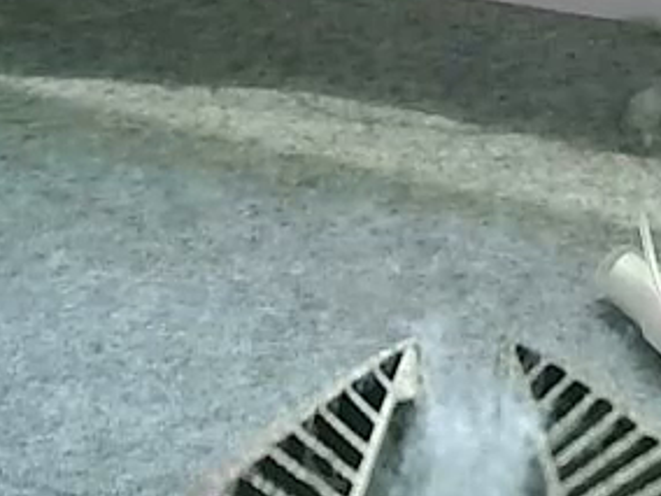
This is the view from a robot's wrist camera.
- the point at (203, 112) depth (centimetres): 40
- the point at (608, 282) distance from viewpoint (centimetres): 31
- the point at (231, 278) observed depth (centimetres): 33
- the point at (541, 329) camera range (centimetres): 31
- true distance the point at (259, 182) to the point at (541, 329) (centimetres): 11
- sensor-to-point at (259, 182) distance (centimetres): 37
